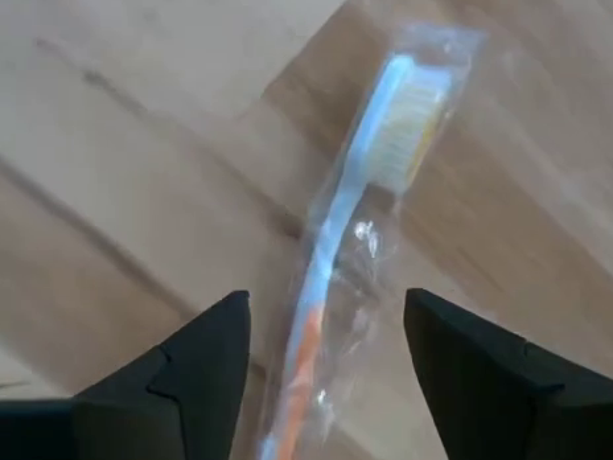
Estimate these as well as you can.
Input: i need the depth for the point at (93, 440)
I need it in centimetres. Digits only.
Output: 3.6
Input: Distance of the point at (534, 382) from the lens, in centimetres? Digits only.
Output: 6.1
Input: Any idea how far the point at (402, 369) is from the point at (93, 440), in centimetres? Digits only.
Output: 10.0
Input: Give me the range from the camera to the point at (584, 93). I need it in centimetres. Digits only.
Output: 11.1
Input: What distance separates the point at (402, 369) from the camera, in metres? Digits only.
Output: 0.122
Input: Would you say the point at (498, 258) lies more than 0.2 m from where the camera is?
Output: No.
